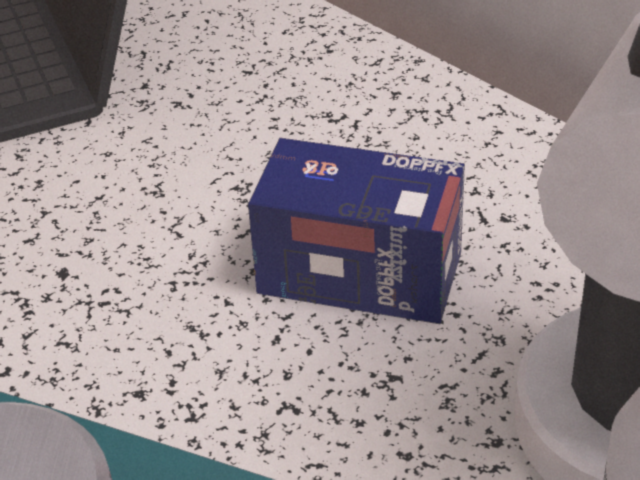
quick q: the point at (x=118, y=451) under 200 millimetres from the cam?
No.

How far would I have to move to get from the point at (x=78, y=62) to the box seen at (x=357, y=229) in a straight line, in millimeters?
Around 329 millimetres.

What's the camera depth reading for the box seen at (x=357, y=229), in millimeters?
Close to 790 millimetres.

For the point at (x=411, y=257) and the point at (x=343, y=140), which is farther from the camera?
It's the point at (x=343, y=140).

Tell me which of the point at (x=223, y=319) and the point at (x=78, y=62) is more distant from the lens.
The more distant is the point at (x=78, y=62).

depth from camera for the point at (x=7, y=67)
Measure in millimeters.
It's roughly 1021 millimetres from the lens.

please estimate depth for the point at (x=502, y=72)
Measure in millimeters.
Roughly 1064 millimetres from the viewpoint.

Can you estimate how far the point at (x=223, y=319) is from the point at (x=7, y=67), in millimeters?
Around 310 millimetres.

